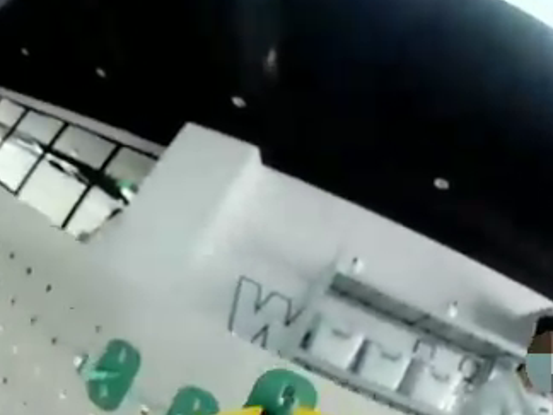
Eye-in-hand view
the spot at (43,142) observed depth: 405.8 centimeters
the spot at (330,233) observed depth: 287.7 centimeters
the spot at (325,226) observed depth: 290.6 centimeters
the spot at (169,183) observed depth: 285.9 centimeters
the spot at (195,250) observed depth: 262.0 centimeters
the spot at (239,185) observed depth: 292.2 centimeters
